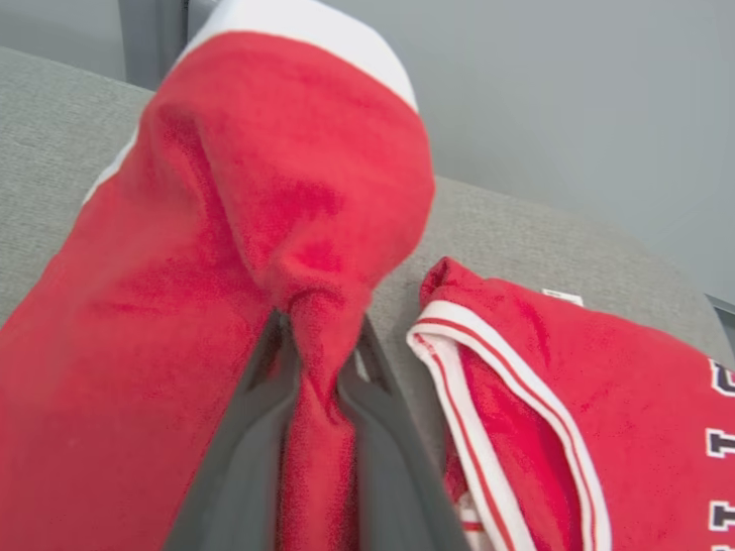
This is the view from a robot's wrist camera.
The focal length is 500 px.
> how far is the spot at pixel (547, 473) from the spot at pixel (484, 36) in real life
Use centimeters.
About 40.5 cm
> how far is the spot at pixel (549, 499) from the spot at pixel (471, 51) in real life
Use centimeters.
About 42.0 cm
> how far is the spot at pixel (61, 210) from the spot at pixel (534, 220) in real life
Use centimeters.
About 26.4 cm
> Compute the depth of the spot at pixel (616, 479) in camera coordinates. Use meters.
About 0.216 m
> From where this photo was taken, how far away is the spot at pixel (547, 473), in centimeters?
About 21.1 cm
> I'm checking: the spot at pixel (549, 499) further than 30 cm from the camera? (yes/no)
No
